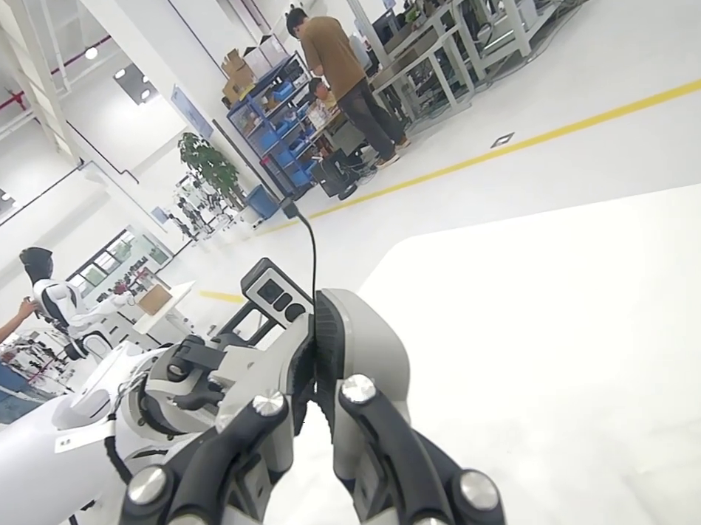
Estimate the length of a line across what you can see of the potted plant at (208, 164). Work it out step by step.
Physical span ~ 120.0 cm
Opposite edges: (179, 141), (243, 192)
Apparent span = sqrt((243 - 179)**2 + (192 - 141)**2) = 82 px
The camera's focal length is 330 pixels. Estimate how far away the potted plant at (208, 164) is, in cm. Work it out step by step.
Distance = focal length * physical span / apparent span = 330 * 120.0 / 82 = 482.9 cm
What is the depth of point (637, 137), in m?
1.473
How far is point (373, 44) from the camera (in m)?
3.511
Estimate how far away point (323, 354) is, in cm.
11.8
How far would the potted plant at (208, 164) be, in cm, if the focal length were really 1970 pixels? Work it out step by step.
Distance = focal length * physical span / apparent span = 1970 * 120.0 / 82 = 2882.9 cm
